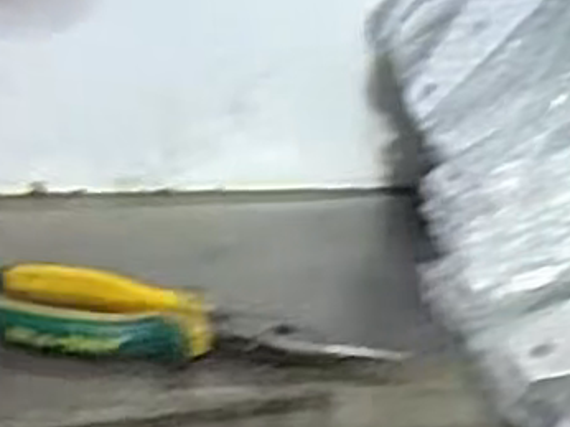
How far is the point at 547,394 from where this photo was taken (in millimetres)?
482

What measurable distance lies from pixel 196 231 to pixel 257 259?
0.138ft

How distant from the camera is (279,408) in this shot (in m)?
0.497

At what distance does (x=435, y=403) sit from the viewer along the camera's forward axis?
20.03 inches

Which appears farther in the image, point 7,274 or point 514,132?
point 7,274

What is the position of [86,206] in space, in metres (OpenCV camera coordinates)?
(-0.110, -0.003, 0.641)

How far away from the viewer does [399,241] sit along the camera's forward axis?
614 mm

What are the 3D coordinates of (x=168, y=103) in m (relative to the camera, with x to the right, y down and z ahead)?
(-0.064, -0.061, 0.642)

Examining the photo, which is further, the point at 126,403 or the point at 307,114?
the point at 307,114

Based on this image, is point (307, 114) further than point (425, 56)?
Yes

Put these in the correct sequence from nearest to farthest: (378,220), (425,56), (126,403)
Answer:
(126,403) → (425,56) → (378,220)

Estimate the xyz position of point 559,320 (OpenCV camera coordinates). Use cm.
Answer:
(12.6, 4.9, 51.2)

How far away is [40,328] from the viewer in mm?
526

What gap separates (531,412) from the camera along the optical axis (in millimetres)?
485

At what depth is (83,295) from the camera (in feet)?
1.800

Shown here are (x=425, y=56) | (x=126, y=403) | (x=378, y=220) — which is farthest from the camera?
(x=378, y=220)

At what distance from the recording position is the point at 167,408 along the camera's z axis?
0.497 m

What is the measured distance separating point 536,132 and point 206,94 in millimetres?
210

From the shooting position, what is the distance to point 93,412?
49.3 centimetres

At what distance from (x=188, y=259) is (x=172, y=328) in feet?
0.270

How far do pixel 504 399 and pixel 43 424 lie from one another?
0.200 m

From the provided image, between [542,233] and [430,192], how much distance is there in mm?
64

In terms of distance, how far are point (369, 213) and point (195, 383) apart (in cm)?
17.6
